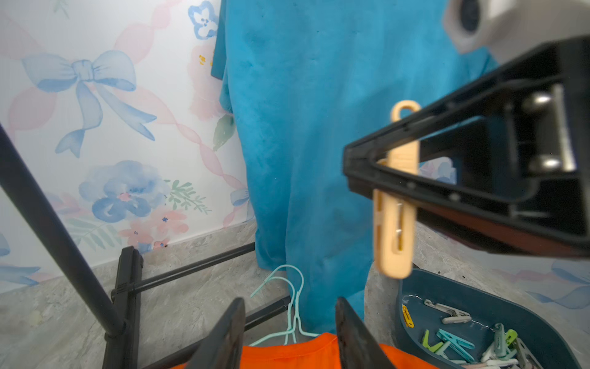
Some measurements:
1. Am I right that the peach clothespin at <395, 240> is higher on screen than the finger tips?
yes
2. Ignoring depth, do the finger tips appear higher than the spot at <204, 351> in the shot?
yes
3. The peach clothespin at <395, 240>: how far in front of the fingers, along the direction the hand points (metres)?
0.009 metres
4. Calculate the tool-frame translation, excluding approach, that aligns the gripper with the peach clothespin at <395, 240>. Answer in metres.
right by 0.046 metres, up by 0.028 metres
